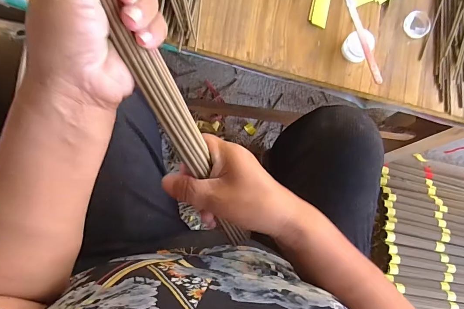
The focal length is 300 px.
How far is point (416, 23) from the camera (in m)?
0.445
